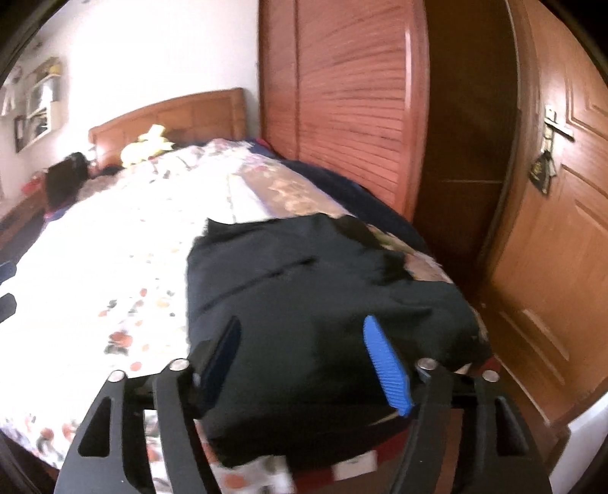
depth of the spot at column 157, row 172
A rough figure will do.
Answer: 1221 millimetres
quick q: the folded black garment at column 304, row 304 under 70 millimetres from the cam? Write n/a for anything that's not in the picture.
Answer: no
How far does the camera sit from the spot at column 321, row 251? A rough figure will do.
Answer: 235 millimetres
